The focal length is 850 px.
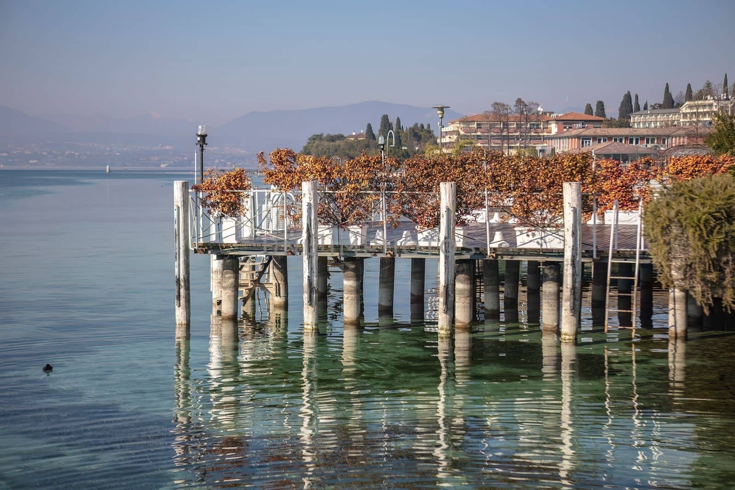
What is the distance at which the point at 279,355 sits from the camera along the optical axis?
80.4ft

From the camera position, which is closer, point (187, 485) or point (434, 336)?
point (187, 485)

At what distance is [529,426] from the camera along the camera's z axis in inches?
703

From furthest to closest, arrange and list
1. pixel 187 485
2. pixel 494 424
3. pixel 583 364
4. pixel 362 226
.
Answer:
pixel 362 226
pixel 583 364
pixel 494 424
pixel 187 485

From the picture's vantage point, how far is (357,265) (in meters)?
25.5

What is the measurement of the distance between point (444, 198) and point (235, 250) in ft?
21.3

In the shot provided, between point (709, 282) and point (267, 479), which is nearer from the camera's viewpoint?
point (267, 479)

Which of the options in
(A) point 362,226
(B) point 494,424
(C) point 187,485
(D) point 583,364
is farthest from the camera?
(A) point 362,226

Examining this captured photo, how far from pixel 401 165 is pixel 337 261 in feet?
20.6

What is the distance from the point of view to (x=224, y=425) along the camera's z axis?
59.3 feet

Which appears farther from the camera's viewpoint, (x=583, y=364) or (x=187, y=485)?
(x=583, y=364)

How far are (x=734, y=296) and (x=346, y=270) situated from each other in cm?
1071

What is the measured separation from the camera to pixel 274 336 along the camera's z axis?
2688 cm

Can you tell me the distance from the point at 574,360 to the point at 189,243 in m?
11.6

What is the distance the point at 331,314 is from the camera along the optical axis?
30891 millimetres

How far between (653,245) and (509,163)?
55.1 feet

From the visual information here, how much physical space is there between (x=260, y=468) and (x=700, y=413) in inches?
387

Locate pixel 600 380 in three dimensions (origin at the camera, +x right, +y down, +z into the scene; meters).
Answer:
(5.92, 3.44, 21.52)

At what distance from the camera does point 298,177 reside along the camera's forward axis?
27281 mm

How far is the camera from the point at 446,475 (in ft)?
49.9

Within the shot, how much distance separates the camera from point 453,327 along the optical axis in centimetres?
2691

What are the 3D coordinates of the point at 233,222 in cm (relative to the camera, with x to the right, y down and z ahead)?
(-414, -68, 2611)

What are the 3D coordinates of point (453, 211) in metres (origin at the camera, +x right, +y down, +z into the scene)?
(2.37, -0.91, 23.41)
